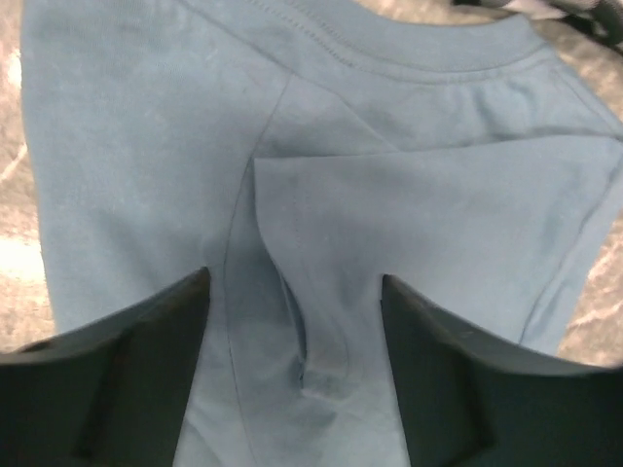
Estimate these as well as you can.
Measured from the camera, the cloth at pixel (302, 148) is 0.186 m away.
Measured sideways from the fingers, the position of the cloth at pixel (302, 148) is 0.001 m to the right.
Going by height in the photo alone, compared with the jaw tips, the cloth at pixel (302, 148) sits higher.
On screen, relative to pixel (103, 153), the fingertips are lower.
